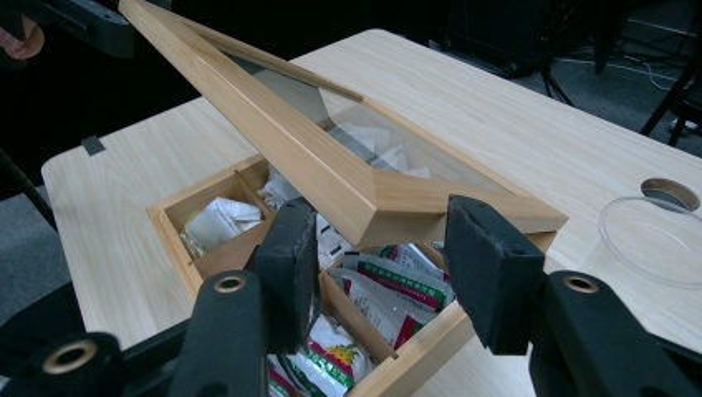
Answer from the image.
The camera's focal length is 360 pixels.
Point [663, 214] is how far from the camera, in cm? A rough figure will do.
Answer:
Roughly 24 cm from the viewpoint.
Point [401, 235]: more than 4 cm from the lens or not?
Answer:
Yes
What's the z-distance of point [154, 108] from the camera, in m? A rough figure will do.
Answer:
Roughly 1.16 m from the viewpoint.
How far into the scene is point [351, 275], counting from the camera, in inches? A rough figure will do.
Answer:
Estimated at 10 in.
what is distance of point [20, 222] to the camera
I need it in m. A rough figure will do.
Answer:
1.22 m from the camera.
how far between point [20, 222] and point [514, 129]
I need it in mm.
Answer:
Close to 1542 mm.
